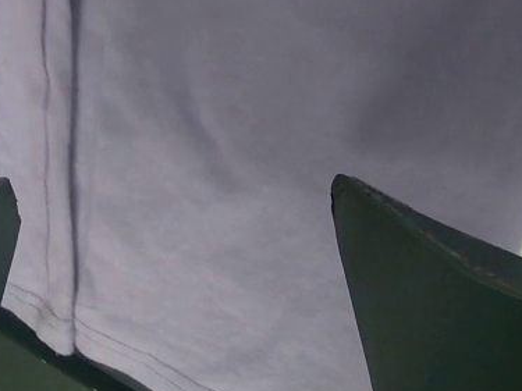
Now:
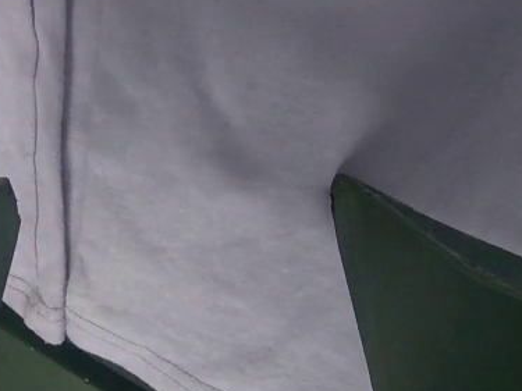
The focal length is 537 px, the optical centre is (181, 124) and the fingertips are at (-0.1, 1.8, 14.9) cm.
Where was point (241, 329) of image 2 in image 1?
[234, 332]
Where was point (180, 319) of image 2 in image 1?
[179, 326]
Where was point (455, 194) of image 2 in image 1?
[422, 187]
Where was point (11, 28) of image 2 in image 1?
[25, 66]
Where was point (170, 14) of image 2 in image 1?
[163, 51]
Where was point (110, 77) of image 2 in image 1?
[112, 107]
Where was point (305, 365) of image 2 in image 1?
[293, 364]
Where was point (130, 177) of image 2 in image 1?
[130, 195]
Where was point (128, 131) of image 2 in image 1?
[128, 154]
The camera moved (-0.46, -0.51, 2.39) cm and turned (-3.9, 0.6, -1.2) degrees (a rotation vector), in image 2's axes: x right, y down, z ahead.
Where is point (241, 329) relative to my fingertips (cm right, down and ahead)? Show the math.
Match in image 1: (234, 332)
Lens distortion: small
Corrected for the turn = (234, 332) rotated by (3.9, -0.6, 1.2) degrees = (223, 292)
Parallax in y = 292 - 329 = -37 px
Pixels from centre = 292 - 124 = 168 px
Depth = (focal length × move down - pixels from centre × move ahead) / parallax = (537 × (-0.51) - 168 × 2.39) / (-37) = (-273.87 - 401.52) / (-37) = -675.39 / (-37) = 18.3 cm
Right of the camera = (x - centre x) × depth / focal length = (241 - 181) × 18.3 / 537 = 2.0 cm
Down from the camera = (y - centre y) × depth / focal length = (329 - 124) × 18.3 / 537 = 7.0 cm
Offset = (right, down, depth) - fingertips = (2.0, 7.0, 18.3) - (-0.1, 1.8, 14.9) = (2.1, 5.2, 3.4) cm
Would closing now pinch that exact spot? no
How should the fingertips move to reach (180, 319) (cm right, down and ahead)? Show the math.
Match in image 1: (179, 326)
Lens distortion: small
Corrected for the turn = (179, 326) rotated by (3.9, -0.6, 1.2) degrees = (170, 285)
Parallax in y = 285 - 319 = -34 px
Pixels from centre = 285 - 124 = 161 px
Depth = (focal length × move down - pixels from centre × move ahead) / parallax = (537 × (-0.51) - 161 × 2.39) / (-34) = (-273.87 - 384.79) / (-34) = -658.66 / (-34) = 19.4 cm
Right of the camera = (x - centre x) × depth / focal length = (180 - 181) × 19.4 / 537 = 0.0 cm
Down from the camera = (y - centre y) × depth / focal length = (319 - 124) × 19.4 / 537 = 7.0 cm
Offset = (right, down, depth) - fingertips = (0.0, 7.0, 19.4) - (-0.1, 1.8, 14.9) = (0.1, 5.2, 4.5) cm
Would closing now pinch that exact spot? no
